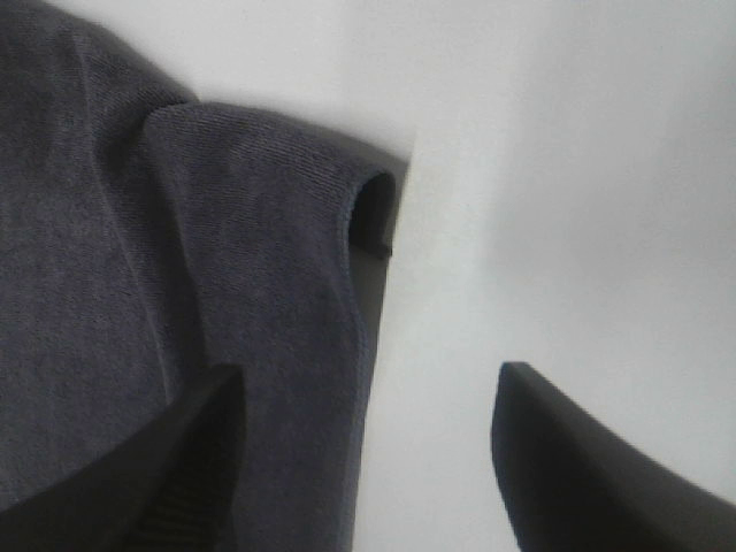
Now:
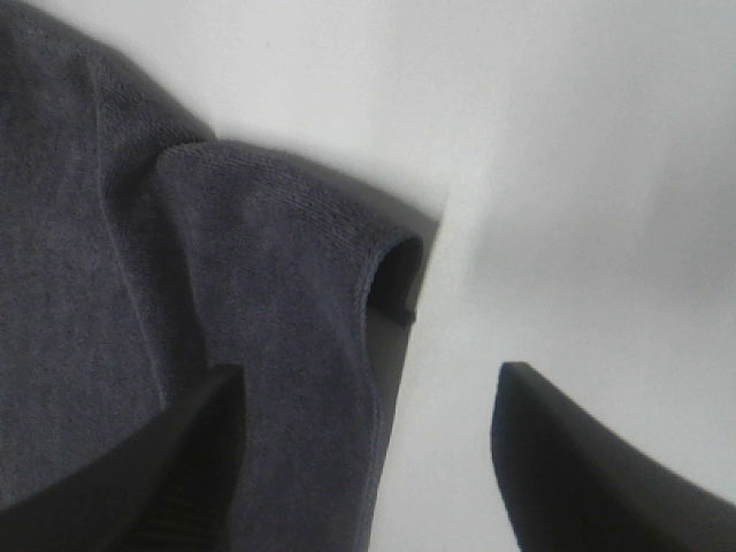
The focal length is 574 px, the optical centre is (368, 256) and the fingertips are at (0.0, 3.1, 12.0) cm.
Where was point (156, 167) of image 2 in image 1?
[144, 129]
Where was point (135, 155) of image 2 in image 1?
[124, 118]
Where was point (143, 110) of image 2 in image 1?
[130, 77]
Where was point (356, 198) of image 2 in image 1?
[333, 142]
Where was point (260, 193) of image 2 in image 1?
[244, 145]
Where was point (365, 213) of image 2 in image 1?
[342, 153]
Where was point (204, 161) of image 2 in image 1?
[190, 119]
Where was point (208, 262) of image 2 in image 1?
[197, 216]
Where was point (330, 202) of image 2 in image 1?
[310, 146]
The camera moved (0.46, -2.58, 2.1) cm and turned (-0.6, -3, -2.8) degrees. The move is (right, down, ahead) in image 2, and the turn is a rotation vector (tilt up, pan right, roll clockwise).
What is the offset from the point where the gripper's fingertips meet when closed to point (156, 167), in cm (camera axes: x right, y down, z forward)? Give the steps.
Match in image 1: (144, 129)
Lens distortion: small
Without the rotation = (144, 129) rotated by (0.6, 3, 2.8) degrees = (184, 115)
Parallax in y = 115 - 167 = -52 px
Pixels from centre = 115 - 256 = -141 px
Depth = (focal length * move down - pixels from centre * move ahead) / parallax = (574 * (-2.58) - (-141) * 2.1) / (-52) = (-1480.92 - (-296.1)) / (-52) = -1184.82 / (-52) = 22.8 cm
Right of the camera = (x - centre x) * depth / focal length = (156 - 368) * 22.8 / 574 = -8.4 cm
Down from the camera = (y - centre y) * depth / focal length = (167 - 256) * 22.8 / 574 = -3.5 cm
Offset = (right, down, depth) - fingertips = (-8.4, -3.5, 22.8) - (0.0, 3.1, 12.0) = (-8.4, -6.6, 10.8) cm
Would the fingertips close on that exact spot? no
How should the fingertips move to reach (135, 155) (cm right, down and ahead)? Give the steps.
Match in image 1: (124, 118)
Lens distortion: small
Without the rotation = (124, 118) rotated by (0.6, 3, 2.8) degrees = (165, 104)
Parallax in y = 104 - 155 = -51 px
Pixels from centre = 104 - 256 = -152 px
Depth = (focal length * move down - pixels from centre * move ahead) / parallax = (574 * (-2.58) - (-152) * 2.1) / (-51) = (-1480.92 - (-319.2)) / (-51) = -1161.72 / (-51) = 22.8 cm
Right of the camera = (x - centre x) * depth / focal length = (135 - 368) * 22.8 / 574 = -9.3 cm
Down from the camera = (y - centre y) * depth / focal length = (155 - 256) * 22.8 / 574 = -4.0 cm
Offset = (right, down, depth) - fingertips = (-9.3, -4.0, 22.8) - (0.0, 3.1, 12.0) = (-9.3, -7.1, 10.8) cm
Would the fingertips close on that exact spot? no
